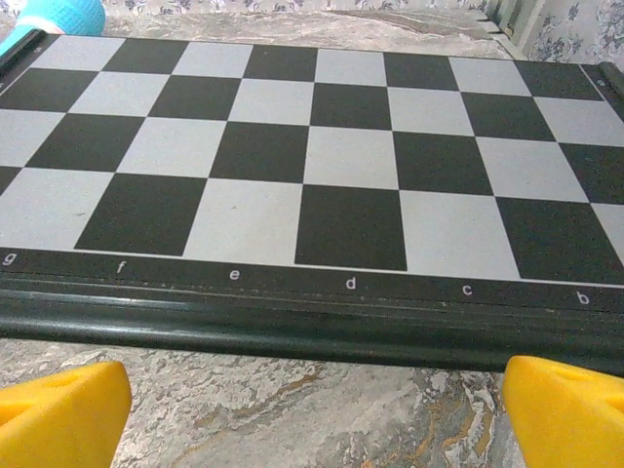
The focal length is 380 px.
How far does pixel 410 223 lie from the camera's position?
0.149 meters

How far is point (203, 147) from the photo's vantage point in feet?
0.562

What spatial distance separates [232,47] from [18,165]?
13.2 cm

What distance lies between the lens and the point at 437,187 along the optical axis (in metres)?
0.162

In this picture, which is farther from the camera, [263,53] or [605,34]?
[605,34]

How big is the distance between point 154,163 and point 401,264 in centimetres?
11.2

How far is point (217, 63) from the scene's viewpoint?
21.6 cm

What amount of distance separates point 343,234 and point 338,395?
0.206ft

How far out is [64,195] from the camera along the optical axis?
151 millimetres

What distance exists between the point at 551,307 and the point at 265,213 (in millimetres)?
107

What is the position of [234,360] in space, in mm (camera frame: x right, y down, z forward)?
(-32, 52, 156)

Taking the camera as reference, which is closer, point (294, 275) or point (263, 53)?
point (294, 275)

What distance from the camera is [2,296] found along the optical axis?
128mm

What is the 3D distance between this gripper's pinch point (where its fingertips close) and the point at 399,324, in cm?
4.2

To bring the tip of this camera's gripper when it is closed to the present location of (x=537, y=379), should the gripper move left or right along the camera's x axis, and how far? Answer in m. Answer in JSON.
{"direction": "right", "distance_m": 0.048}

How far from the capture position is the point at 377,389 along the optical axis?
0.148 meters

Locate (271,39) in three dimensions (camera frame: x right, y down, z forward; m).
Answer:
(-0.036, -0.163, 0.318)

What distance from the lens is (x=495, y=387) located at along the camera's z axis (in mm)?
149

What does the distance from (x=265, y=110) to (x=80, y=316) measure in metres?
0.122

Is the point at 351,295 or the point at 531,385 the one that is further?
the point at 351,295

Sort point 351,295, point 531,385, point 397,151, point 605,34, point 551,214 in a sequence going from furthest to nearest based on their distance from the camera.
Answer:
point 605,34, point 397,151, point 551,214, point 351,295, point 531,385

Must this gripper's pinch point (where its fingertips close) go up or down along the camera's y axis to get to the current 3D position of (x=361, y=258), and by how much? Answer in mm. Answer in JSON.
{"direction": "up", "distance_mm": 26}

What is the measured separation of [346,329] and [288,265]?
0.030m

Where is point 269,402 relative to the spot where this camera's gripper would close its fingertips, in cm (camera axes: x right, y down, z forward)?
(-1.8, 2.9, 5.3)

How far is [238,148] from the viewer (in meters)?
0.172

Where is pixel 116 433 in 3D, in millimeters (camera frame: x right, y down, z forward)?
(-47, 47, 89)

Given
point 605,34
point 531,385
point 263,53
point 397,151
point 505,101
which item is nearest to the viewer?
point 531,385
